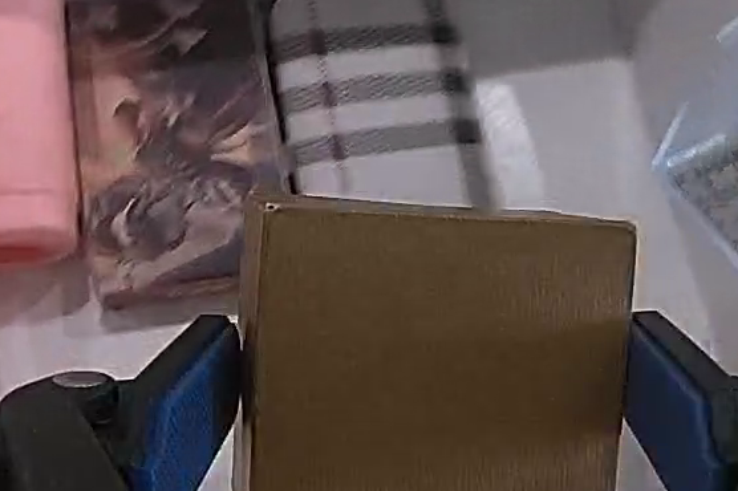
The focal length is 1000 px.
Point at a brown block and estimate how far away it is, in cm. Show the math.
Location: (437, 361)
Edges: (246, 387), (620, 410)
Size in the image = √((620 - 246)² + (410 - 387)²) = 375 px
Actual size ≈ 5.0 cm
Distance = focal length · actual size / size in the image = 1000 · 5.0 / 375 = 13.3 cm
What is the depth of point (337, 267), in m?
0.124
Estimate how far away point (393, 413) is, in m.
0.125
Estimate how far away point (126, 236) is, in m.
0.249
